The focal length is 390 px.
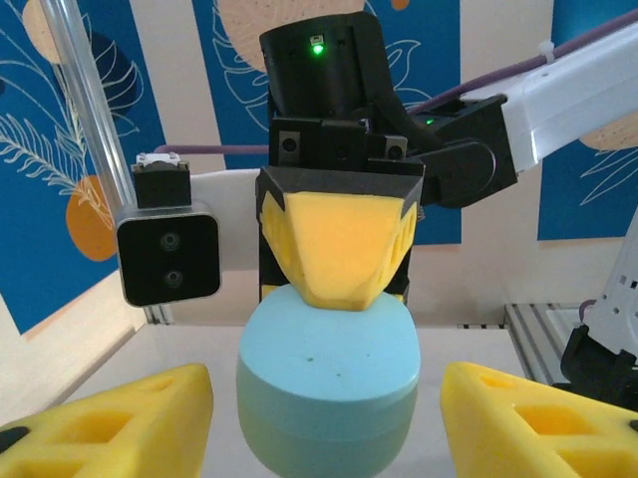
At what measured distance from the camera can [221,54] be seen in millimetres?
661

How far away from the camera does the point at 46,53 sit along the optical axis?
25.82 inches

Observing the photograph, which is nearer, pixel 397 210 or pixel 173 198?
pixel 397 210

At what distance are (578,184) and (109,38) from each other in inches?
32.81

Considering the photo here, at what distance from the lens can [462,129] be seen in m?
0.237

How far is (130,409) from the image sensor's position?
0.226 feet

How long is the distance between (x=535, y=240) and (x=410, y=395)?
68.8 centimetres

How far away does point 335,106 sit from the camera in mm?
218

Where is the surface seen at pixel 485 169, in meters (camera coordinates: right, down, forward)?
(0.098, -0.040, 0.229)

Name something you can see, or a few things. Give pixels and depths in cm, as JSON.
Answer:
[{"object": "case", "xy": [327, 378], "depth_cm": 7.2}]

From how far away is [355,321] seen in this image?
0.090m

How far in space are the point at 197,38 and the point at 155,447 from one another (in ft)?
2.372

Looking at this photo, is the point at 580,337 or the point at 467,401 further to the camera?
the point at 580,337

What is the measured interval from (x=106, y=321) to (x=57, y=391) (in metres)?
0.148

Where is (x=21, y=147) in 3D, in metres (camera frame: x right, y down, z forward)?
(-0.465, -0.139, 0.604)

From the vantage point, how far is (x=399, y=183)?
134 mm

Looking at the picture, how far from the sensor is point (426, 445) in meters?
0.465

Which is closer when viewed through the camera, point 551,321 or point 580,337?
point 580,337
